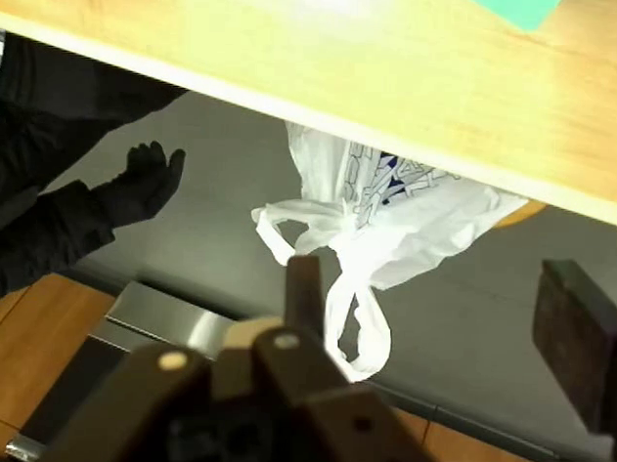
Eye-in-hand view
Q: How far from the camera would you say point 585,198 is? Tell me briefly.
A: Roughly 18.1 in from the viewpoint.
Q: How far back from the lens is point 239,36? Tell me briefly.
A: Roughly 18.5 in.
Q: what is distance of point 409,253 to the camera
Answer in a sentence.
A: I'd say 30.6 in.
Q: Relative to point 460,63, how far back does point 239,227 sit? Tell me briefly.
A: Approximately 70.7 in.
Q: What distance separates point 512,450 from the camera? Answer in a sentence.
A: Its depth is about 96.2 in.
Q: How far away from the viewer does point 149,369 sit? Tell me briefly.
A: Looks like 4.5 in.
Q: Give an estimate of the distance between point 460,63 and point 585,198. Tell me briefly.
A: Estimated: 4.8 in.
